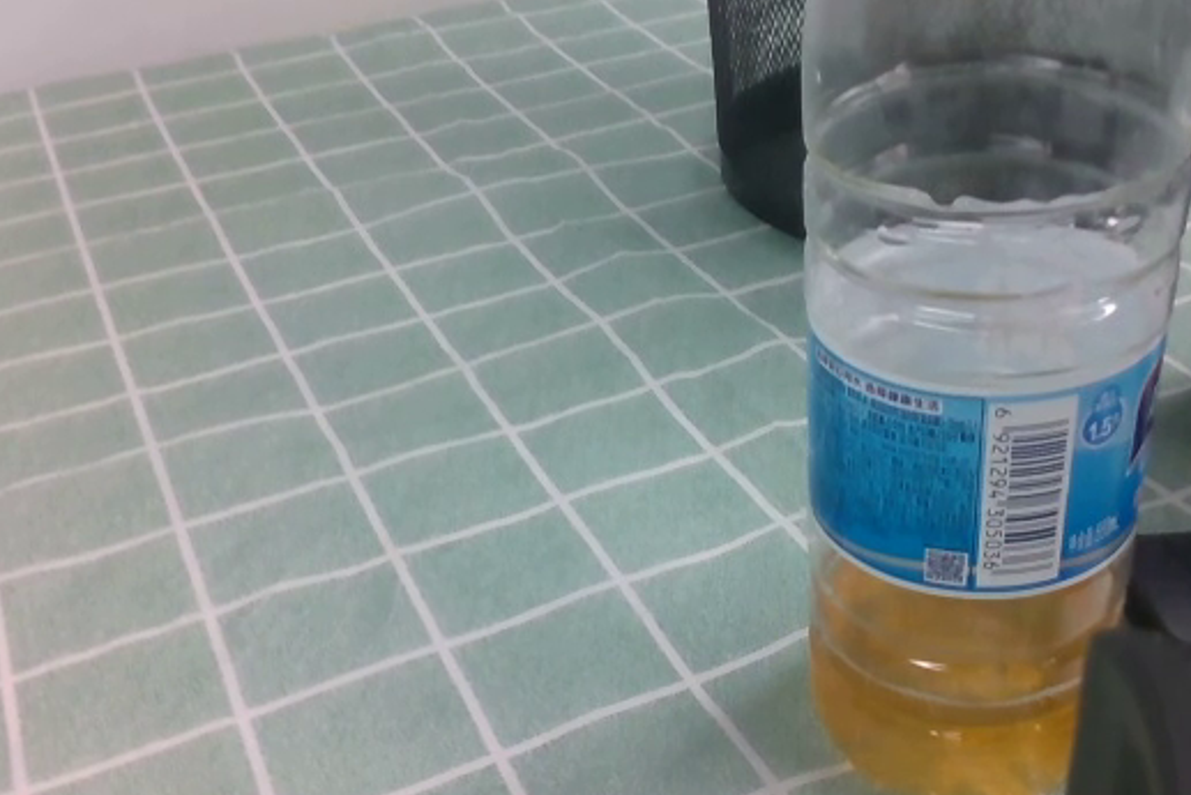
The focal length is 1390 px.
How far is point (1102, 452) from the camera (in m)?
0.241
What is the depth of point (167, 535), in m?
0.383
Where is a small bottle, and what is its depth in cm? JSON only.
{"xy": [1010, 44], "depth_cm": 21.1}
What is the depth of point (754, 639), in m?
0.336
